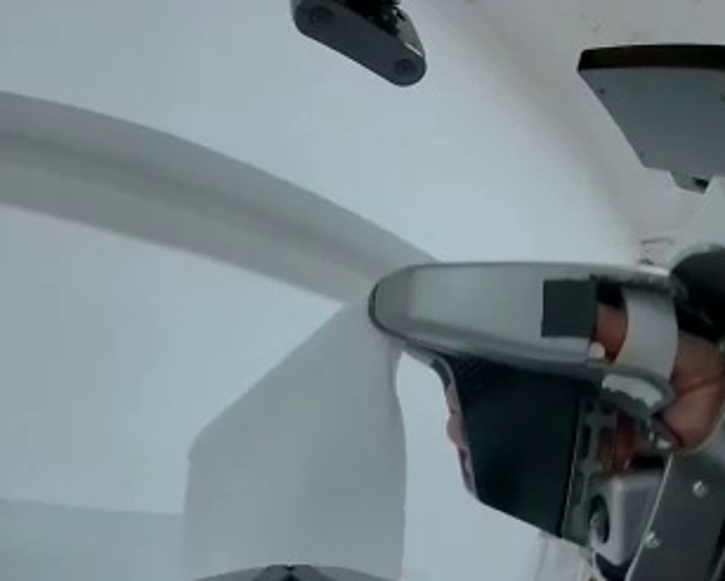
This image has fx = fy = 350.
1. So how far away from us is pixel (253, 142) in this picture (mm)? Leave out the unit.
742
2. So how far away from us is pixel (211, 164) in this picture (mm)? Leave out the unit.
715
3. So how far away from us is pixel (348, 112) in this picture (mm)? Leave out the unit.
949
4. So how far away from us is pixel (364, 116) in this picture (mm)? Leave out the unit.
985
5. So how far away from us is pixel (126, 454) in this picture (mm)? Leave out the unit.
556
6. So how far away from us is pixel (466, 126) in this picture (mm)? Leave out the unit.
1337
